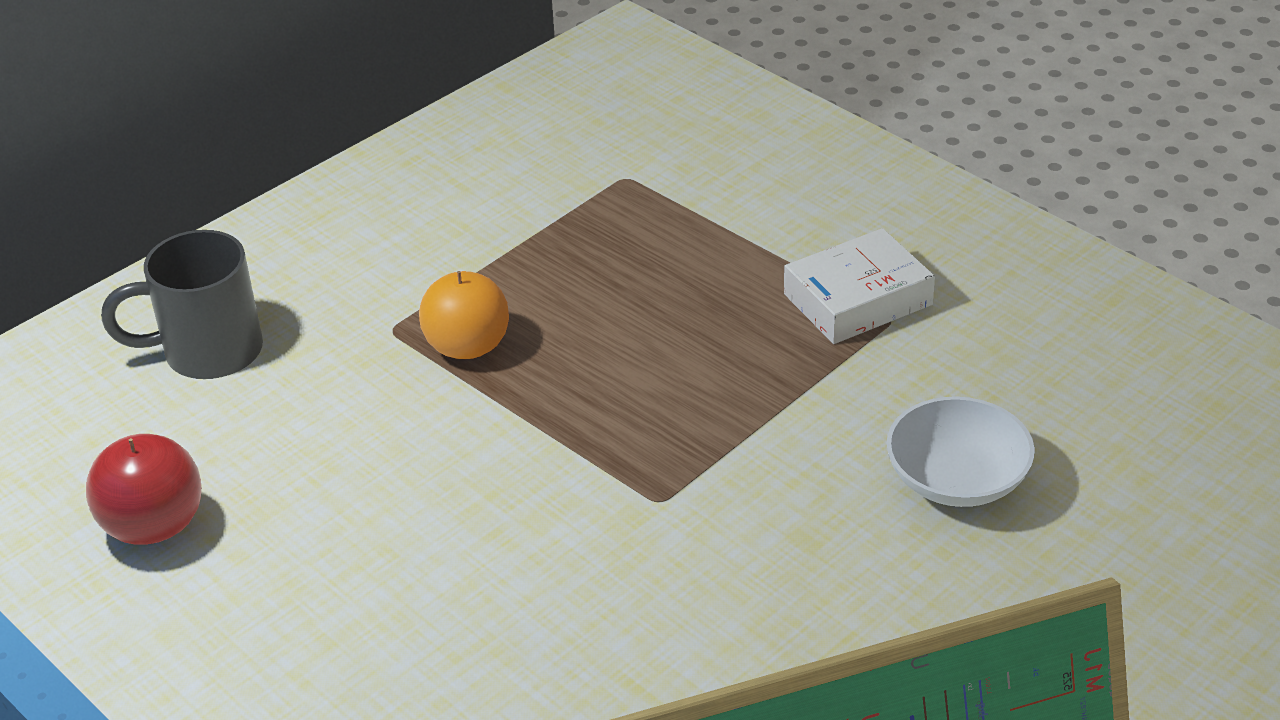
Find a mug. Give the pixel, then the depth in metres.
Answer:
[196,317], 1.412 metres

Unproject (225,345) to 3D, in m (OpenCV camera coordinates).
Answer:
(-0.296, -0.010, 1.435)

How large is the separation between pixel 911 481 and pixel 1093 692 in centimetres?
30.2

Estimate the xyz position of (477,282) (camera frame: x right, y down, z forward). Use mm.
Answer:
(-116, -55, 1429)

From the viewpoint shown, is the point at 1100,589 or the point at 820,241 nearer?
the point at 1100,589

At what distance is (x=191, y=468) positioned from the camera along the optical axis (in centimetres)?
130.9

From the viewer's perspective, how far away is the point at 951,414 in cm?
136.7

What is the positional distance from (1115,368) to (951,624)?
487 millimetres

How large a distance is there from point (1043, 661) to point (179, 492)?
580mm

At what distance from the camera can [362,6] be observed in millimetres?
1765

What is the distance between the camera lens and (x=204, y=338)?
1.425 meters

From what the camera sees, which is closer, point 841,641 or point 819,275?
point 841,641

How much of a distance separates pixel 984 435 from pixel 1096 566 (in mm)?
127

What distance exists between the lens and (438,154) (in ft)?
5.422

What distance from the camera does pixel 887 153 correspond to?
1631mm

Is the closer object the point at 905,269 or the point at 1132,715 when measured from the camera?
the point at 1132,715

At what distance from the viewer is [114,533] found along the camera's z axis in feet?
4.256

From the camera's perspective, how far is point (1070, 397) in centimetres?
140.3
